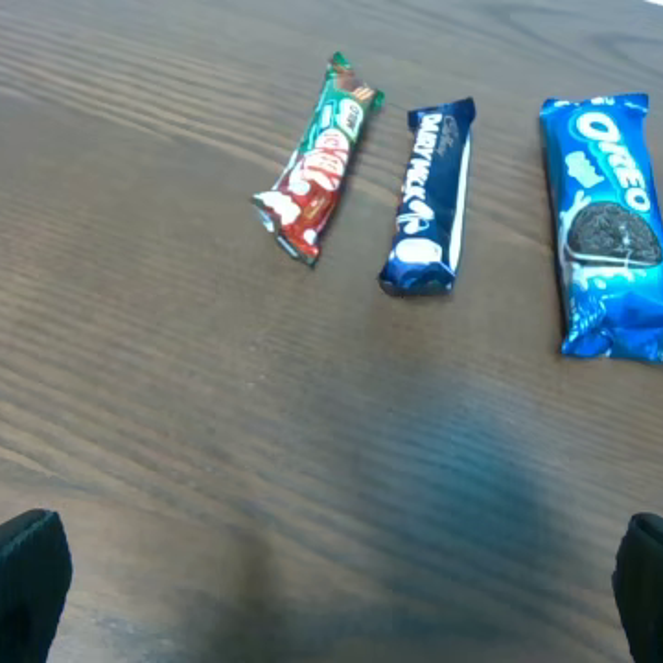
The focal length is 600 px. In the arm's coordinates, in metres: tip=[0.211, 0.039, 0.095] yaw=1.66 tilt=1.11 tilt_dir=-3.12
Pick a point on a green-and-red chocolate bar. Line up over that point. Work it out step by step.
Green-and-red chocolate bar: pixel (299, 203)
Where the gripper would land: (284, 657)
Gap right in the picture ~ -0.005 m, after correcting for the viewing angle (in raw pixels, the point is right of the landing spot)
Gap up in the picture ~ 0.175 m
Picture right, in the arm's axes = (cos(yaw), sin(yaw)) = (cos(1.66), sin(1.66)) = (-0.089, 0.996)
Picture up, in the arm's axes = (-sin(yaw), cos(yaw)) = (-0.996, -0.089)
Move = gap right * picture right + gap up * picture up = -0.005 * (-0.089, 0.996) + 0.175 * (-0.996, -0.089) = (-0.174, -0.021) m
Goal = tip + move = (0.211, 0.039) + (-0.174, -0.021) = (0.037, 0.018) m
Length of the move = sqrt((-0.174)**2 + (-0.021)**2) = 0.175 m
Lined up to begin with (within 0.02 m)? 0.175 >= 0.02, so no
